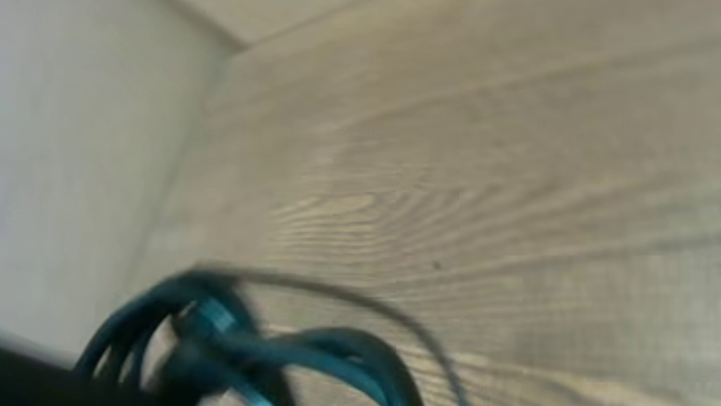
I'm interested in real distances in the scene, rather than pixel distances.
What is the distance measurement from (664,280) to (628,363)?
1.87 inches

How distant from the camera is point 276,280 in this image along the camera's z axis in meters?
0.614

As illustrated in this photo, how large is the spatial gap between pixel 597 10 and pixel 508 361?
256mm

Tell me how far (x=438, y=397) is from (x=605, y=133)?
19.7 cm

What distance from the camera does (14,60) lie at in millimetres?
845

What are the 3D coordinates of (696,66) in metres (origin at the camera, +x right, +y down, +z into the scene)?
(0.199, -0.082, 0.359)

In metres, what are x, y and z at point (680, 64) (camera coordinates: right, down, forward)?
(0.194, -0.084, 0.369)

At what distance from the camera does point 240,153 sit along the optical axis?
0.805 metres

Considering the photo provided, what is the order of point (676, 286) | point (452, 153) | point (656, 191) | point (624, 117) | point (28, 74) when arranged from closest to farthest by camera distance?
1. point (676, 286)
2. point (656, 191)
3. point (624, 117)
4. point (452, 153)
5. point (28, 74)

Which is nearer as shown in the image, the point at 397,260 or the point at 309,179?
the point at 397,260

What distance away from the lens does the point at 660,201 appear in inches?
13.33

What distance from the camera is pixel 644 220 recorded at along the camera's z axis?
1.120 ft

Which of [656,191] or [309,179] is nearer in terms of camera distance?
[656,191]

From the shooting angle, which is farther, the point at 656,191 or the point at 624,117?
the point at 624,117

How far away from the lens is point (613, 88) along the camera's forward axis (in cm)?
40.0

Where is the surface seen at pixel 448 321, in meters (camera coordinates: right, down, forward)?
(0.059, 0.079, 0.422)

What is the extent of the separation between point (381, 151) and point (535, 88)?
164mm

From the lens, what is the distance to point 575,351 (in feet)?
1.112

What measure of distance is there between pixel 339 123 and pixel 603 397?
16.11 inches

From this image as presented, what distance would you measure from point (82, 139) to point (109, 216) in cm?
10.5

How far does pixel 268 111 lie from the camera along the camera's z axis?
79.9 centimetres

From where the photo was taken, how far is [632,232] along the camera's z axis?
0.343 meters

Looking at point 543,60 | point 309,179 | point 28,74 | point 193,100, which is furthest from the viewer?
point 193,100
